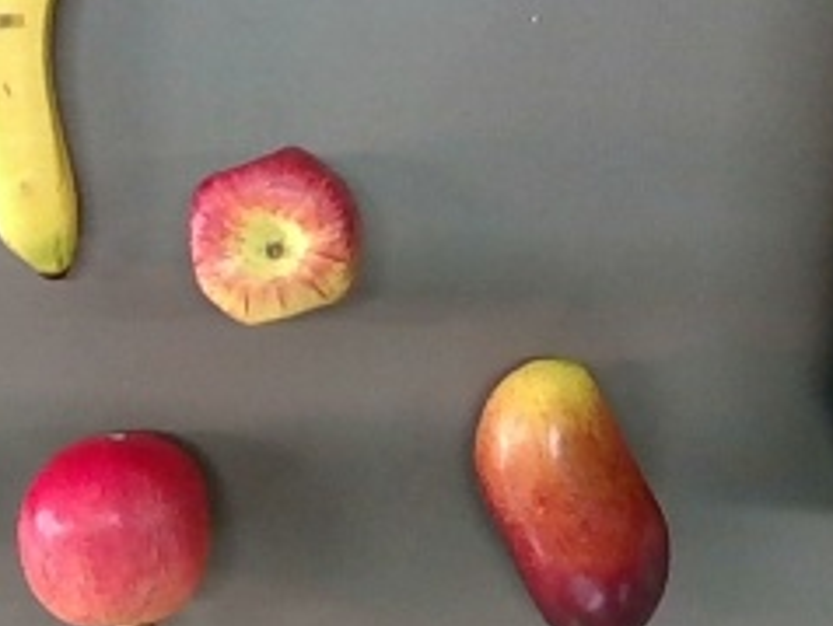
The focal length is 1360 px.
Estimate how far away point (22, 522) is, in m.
0.534
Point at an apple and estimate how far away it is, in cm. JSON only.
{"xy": [278, 243], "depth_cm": 50.9}
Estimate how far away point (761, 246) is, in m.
0.562
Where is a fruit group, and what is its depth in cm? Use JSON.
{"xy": [117, 533], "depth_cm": 52.2}
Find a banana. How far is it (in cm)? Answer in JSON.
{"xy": [29, 40], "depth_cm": 52.6}
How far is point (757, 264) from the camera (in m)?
0.563
